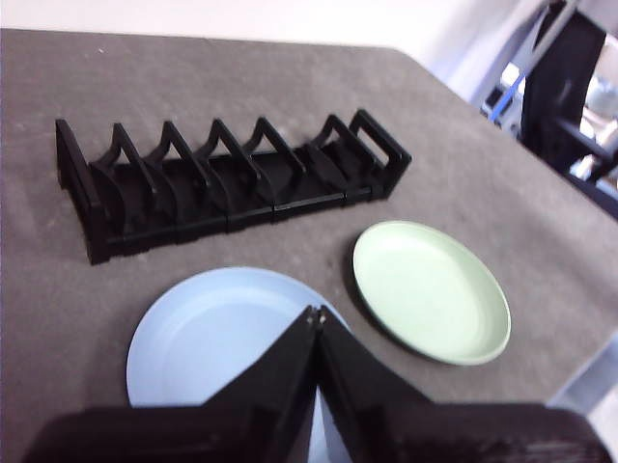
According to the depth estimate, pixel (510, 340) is 52.5 centimeters from the camera.
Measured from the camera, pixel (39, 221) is 41.8 centimeters away.
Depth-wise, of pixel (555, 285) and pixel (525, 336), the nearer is pixel (525, 336).
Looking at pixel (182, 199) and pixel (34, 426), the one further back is pixel (182, 199).
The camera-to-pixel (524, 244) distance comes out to 68.5 centimeters.
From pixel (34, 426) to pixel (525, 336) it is 51.0 centimeters.
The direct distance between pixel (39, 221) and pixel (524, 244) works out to 64.5 centimeters.
